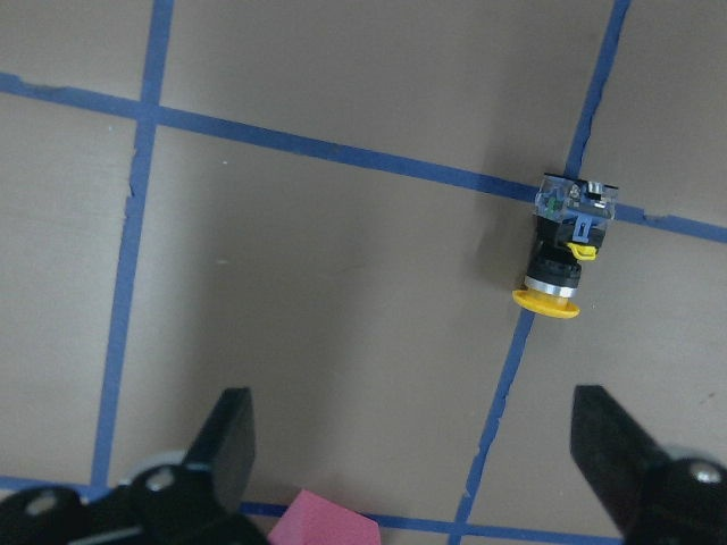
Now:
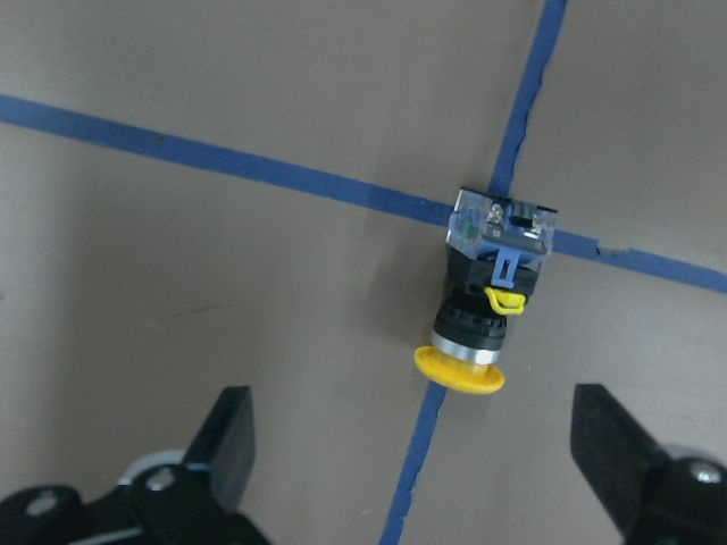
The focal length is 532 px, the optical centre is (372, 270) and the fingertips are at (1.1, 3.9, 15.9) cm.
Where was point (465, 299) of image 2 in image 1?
[553, 251]
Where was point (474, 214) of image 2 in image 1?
[558, 191]
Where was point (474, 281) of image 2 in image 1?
[560, 238]
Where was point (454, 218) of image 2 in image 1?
[540, 196]
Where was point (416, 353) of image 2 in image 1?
[513, 293]
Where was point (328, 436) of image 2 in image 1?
[447, 357]
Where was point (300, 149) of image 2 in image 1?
[430, 151]
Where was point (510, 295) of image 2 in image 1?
[586, 247]
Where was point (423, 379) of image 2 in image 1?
[516, 313]
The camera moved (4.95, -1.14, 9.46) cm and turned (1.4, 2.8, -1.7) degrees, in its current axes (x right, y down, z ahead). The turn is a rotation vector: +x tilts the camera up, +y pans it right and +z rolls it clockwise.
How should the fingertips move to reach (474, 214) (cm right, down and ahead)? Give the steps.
Same point in image 1: (558, 191)
Lens distortion: small
With the camera's turn undone = (558, 191) rotated by (-1.4, -2.8, 1.7) degrees = (531, 210)
Disparity in x = 531 − 474 = 57 px
Pixels from centre = 531 − 372 = 159 px
Depth = (focal length × move right − pixels from centre × move ahead) / disparity = (532 × 4.95 − 159 × 9.46) / 57 = (2633.4 − 1504.14) / 57 = 1129.26 / 57 = 19.8 cm
Right of the camera = (x − centre x) × depth / focal length = (474 − 372) × 19.8 / 532 = 3.8 cm
Down from the camera = (y − centre y) × depth / focal length = (214 − 270) × 19.8 / 532 = -2.1 cm
Offset = (right, down, depth) − fingertips = (3.8, -2.1, 19.8) − (1.1, 3.9, 15.9) = (2.7, -6.0, 3.9) cm
Is that point where the fingertips would close? no
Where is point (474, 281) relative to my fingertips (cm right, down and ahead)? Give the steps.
Same point in image 1: (560, 238)
Lens distortion: small
With the camera's turn undone = (560, 238) rotated by (-1.4, -2.8, 1.7) degrees = (532, 257)
Disparity in x = 532 − 474 = 58 px
Pixels from centre = 532 − 372 = 160 px
Depth = (focal length × move right − pixels from centre × move ahead) / disparity = (532 × 4.95 − 160 × 9.46) / 58 = (2633.4 − 1513.6) / 58 = 1119.8 / 58 = 19.3 cm
Right of the camera = (x − centre x) × depth / focal length = (474 − 372) × 19.3 / 532 = 3.7 cm
Down from the camera = (y − centre y) × depth / focal length = (281 − 270) × 19.3 / 532 = 0.4 cm
Offset = (right, down, depth) − fingertips = (3.7, 0.4, 19.3) − (1.1, 3.9, 15.9) = (2.6, -3.5, 3.4) cm
Is that point where the fingertips would close? no
